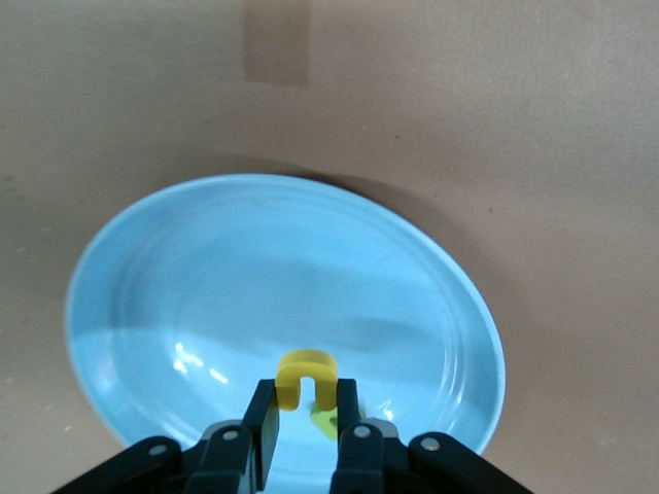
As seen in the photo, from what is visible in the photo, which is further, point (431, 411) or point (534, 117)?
point (431, 411)

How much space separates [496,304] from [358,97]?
10.4 cm

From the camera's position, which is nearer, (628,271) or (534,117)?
(534,117)

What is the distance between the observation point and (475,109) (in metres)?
0.140

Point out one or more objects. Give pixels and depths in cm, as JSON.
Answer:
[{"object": "blue plate", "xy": [206, 298], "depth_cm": 18.2}]

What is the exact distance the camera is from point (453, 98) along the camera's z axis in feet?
0.456

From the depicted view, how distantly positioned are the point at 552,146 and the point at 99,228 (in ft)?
0.628

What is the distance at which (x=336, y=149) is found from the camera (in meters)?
0.151

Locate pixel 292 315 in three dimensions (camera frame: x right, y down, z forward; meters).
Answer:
(-0.018, 0.029, 0.181)

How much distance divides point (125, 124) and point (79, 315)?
86 millimetres

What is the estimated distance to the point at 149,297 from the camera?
182 millimetres

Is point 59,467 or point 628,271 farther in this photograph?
point 59,467

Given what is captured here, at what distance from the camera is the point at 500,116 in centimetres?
14.0

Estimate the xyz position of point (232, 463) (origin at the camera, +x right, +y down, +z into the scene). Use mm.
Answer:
(-25, 53, 99)

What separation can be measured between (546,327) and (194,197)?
15.8cm

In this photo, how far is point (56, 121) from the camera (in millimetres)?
161

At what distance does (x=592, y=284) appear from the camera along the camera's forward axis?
0.164 meters

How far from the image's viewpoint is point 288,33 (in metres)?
0.136
